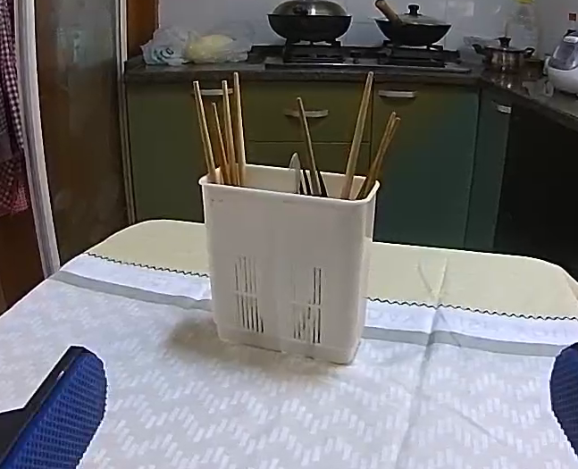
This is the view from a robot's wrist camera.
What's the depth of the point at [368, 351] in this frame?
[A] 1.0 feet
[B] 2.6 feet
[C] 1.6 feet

C

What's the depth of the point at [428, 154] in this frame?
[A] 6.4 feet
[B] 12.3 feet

A

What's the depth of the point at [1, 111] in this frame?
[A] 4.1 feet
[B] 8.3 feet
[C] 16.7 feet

A

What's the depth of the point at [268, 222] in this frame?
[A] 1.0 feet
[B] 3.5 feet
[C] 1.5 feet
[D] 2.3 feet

C

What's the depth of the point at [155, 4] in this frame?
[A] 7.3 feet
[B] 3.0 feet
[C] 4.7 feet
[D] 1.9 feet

A

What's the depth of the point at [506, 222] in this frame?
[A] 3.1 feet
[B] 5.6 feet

B

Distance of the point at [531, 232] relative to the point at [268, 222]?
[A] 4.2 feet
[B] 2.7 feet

A

